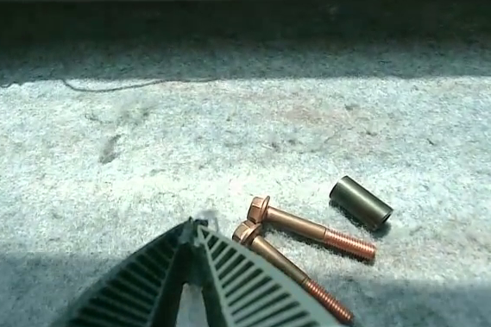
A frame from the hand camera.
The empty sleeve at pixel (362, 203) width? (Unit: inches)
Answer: Approximately 0.7 in
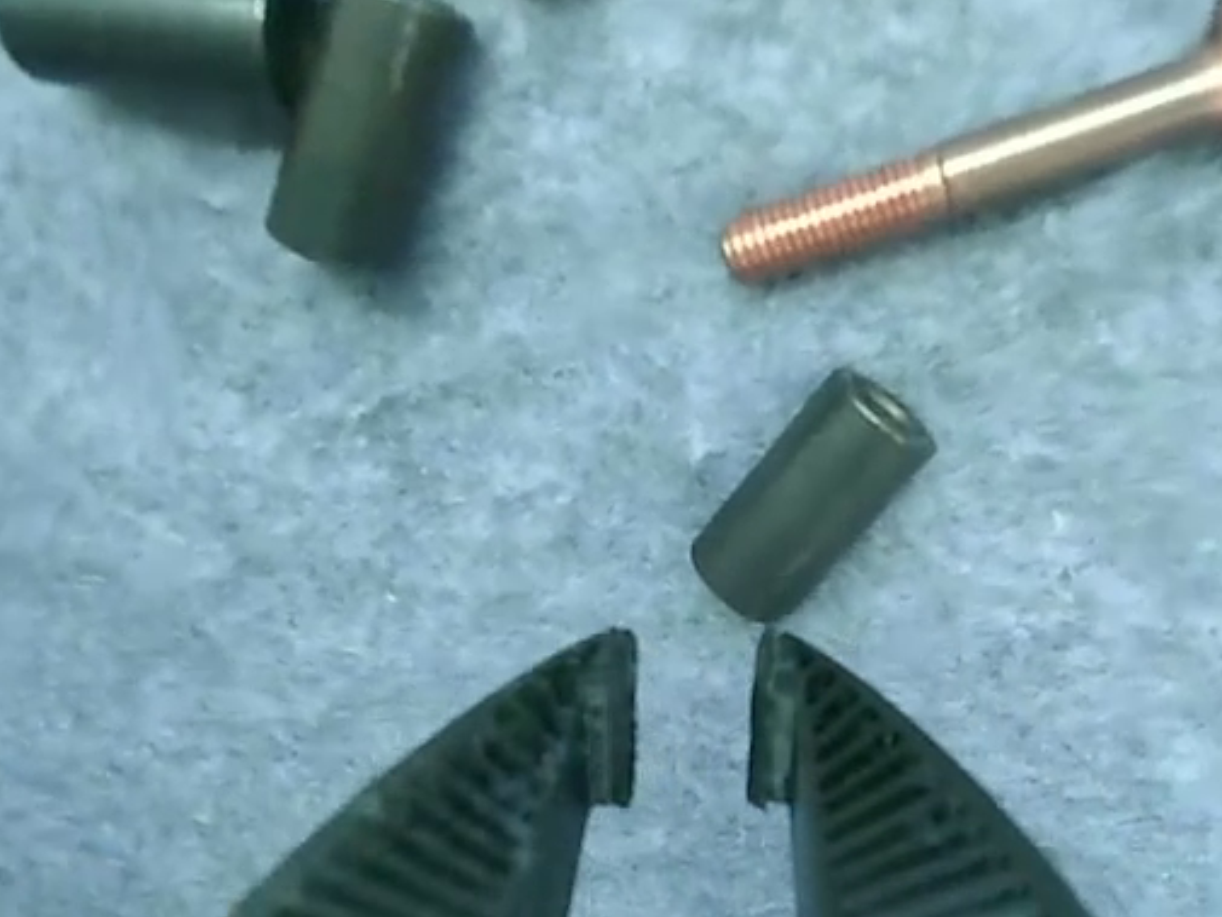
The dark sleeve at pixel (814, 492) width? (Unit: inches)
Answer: Approximately 0.7 in
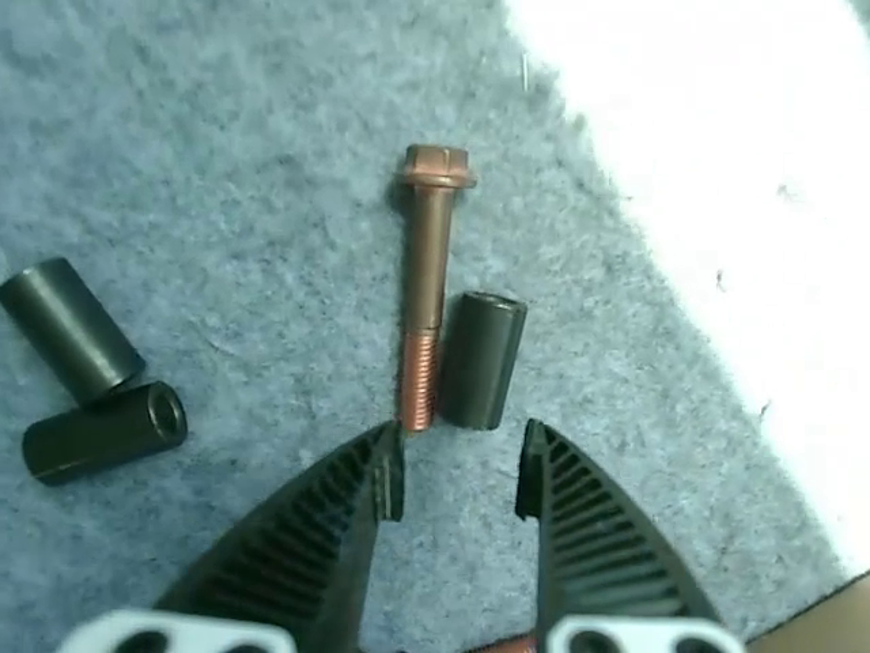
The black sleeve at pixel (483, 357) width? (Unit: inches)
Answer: Approximately 0.8 in
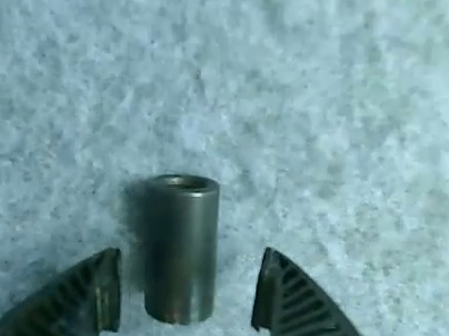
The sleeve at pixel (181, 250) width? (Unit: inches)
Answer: Approximately 0.7 in
